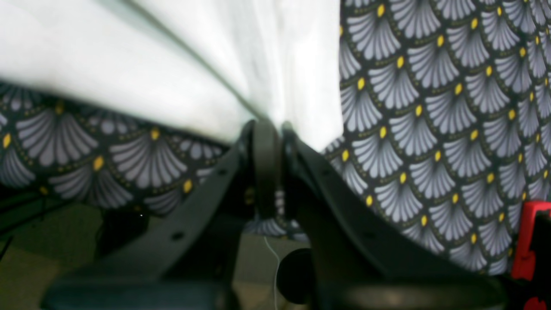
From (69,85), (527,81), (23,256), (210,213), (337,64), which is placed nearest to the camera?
(210,213)

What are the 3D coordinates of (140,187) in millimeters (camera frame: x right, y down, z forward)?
(-63, 15, 111)

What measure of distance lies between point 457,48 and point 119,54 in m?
0.176

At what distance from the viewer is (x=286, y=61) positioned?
111 mm

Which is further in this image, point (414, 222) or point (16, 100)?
point (414, 222)

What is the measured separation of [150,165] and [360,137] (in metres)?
0.108

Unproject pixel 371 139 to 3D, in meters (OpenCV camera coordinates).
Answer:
(0.053, -0.009, 0.131)

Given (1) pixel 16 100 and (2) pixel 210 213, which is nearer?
(2) pixel 210 213

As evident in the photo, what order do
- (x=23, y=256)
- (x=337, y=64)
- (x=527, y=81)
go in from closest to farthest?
(x=337, y=64) < (x=527, y=81) < (x=23, y=256)

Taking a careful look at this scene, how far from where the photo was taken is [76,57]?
9.4 centimetres

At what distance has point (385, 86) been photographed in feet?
0.428

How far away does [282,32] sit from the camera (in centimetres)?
11.0

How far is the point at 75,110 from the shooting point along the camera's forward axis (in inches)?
4.00

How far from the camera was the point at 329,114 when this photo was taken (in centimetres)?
12.5

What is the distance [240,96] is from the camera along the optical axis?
4.35 inches

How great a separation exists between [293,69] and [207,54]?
40mm

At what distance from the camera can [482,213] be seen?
0.149m

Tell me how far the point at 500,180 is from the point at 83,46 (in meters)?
0.237

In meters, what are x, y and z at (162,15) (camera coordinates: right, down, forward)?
(-0.048, -0.059, 0.099)

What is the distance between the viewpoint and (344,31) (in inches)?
4.87

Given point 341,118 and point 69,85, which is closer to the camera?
point 69,85

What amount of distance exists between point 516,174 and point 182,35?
0.215 meters
